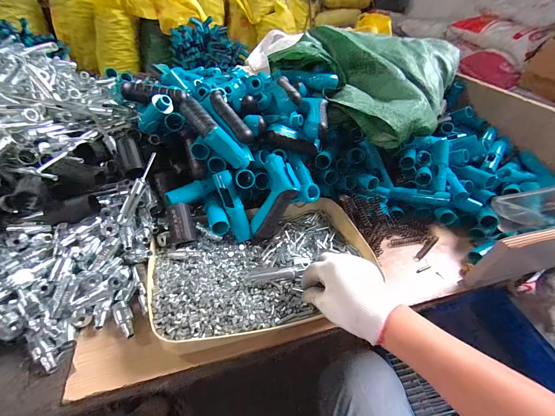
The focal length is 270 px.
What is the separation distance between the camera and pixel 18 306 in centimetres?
31.8

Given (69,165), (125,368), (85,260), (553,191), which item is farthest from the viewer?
(553,191)

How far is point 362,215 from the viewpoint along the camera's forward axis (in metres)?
0.499

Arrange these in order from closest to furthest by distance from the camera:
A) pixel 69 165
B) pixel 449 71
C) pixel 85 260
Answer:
pixel 85 260
pixel 69 165
pixel 449 71

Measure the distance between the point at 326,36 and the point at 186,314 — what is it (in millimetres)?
798

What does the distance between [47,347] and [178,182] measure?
0.271 metres

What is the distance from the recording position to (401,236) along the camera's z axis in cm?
52.1

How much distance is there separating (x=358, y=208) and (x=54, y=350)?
1.602 ft

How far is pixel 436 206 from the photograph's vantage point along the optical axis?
525 millimetres

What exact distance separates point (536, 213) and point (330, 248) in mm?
391

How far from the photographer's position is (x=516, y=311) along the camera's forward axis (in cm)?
51.7

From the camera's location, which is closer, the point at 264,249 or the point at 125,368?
the point at 125,368

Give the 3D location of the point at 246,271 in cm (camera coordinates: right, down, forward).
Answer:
(-4.5, 9.4, 39.3)

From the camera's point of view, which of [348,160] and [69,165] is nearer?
[69,165]

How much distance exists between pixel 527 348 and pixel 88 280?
75.6 cm

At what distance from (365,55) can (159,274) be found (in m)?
0.676

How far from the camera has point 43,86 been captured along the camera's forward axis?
1.621ft

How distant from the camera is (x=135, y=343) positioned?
0.343 m

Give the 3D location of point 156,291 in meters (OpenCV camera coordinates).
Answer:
(-0.160, 0.111, 0.351)

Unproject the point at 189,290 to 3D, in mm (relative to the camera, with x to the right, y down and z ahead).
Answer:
(-115, 108, 347)

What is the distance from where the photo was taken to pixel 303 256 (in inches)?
16.68

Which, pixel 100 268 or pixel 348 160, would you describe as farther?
pixel 348 160

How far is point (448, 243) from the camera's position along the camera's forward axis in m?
0.522
